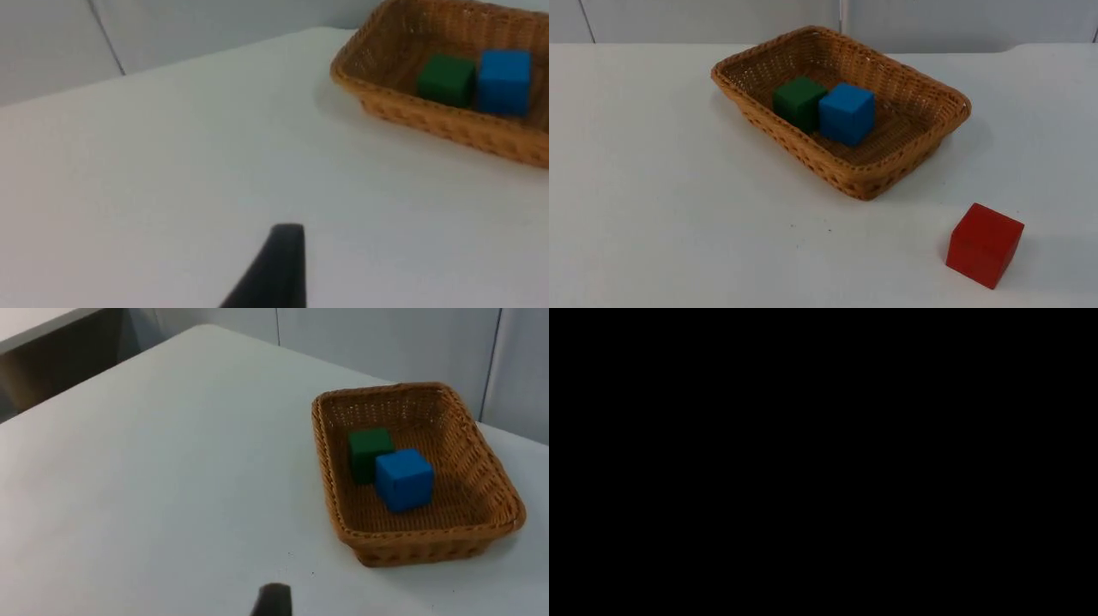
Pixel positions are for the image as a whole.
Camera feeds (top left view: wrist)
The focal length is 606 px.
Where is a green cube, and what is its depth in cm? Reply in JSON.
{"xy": [446, 78], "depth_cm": 62.8}
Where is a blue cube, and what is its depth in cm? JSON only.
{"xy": [504, 82], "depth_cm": 61.8}
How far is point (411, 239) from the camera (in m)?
0.560
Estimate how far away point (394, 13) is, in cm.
74.2
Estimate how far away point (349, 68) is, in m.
0.672
